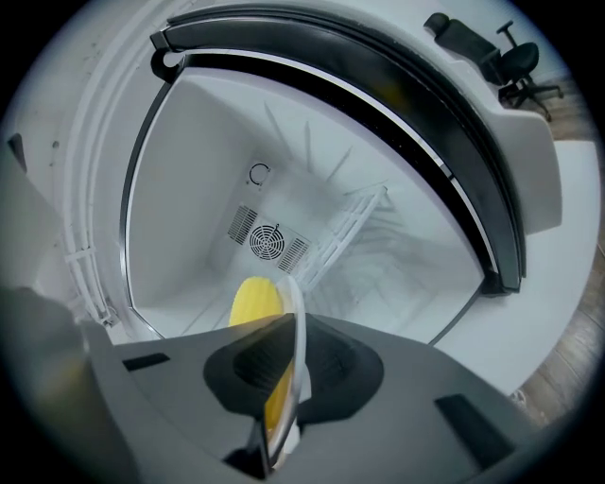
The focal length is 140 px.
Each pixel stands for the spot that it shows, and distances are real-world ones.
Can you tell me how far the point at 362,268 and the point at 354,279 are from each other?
3.2 centimetres

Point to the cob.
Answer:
(252, 303)

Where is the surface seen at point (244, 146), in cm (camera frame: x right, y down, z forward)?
(-10.2, -17.9, 23.0)

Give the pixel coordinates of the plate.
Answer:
(297, 318)

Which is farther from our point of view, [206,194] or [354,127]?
[206,194]

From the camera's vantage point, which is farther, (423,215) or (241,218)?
(241,218)

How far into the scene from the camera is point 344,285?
0.337m

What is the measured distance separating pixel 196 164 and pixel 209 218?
0.138 metres

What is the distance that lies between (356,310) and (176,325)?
0.374 metres

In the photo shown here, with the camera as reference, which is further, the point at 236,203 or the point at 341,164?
the point at 236,203

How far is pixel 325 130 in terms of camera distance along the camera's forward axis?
9.4cm

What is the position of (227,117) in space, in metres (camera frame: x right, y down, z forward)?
(-0.100, -0.175, 0.150)

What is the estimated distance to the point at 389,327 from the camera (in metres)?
0.192

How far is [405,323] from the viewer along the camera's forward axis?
172 mm

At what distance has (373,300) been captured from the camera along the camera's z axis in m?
0.265

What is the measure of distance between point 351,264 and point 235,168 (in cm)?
32.6

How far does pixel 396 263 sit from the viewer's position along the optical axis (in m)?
0.265

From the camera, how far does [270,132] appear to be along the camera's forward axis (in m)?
0.153

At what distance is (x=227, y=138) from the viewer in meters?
0.182
